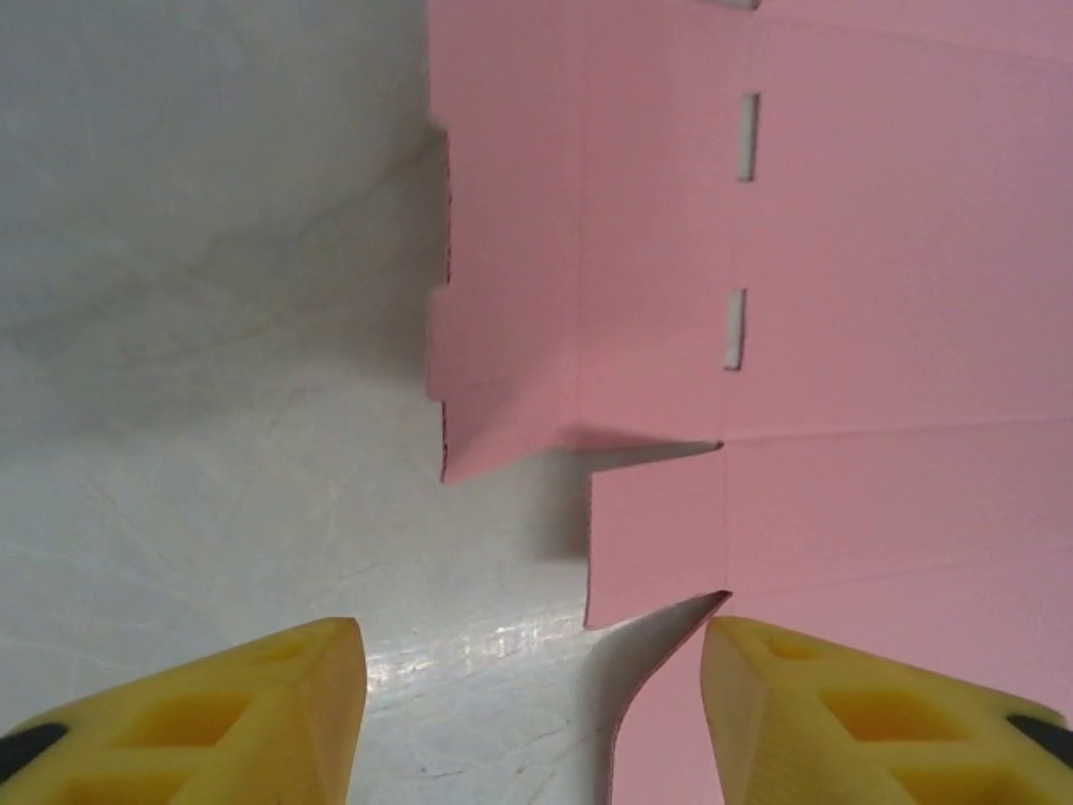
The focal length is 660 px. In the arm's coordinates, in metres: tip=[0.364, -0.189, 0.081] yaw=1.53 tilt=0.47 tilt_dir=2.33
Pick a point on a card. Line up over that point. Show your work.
Card: at (870, 254)
Where the gripper would land: (443, 530)
Offset right in the picture ≈ 0.113 m
Offset up in the picture ≈ 0.064 m
Picture right, in the arm's axes = (cos(yaw), sin(yaw)) = (cos(1.53), sin(1.53)) = (0.041, 0.999)
Picture up, in the arm's axes = (-sin(yaw), cos(yaw)) = (-0.999, 0.041)
Move = offset right * picture right + offset up * picture up = 0.113 * (0.041, 0.999) + 0.064 * (-0.999, 0.041) = (-0.059, 0.116) m
New position = tip + move = (0.364, -0.189) + (-0.059, 0.116) = (0.305, -0.073) m
Distance to move = sqrt((-0.059)^2 + 0.116^2) = 0.130 m
Lined up already (within 0.02 m)? 0.130 >= 0.02, so no
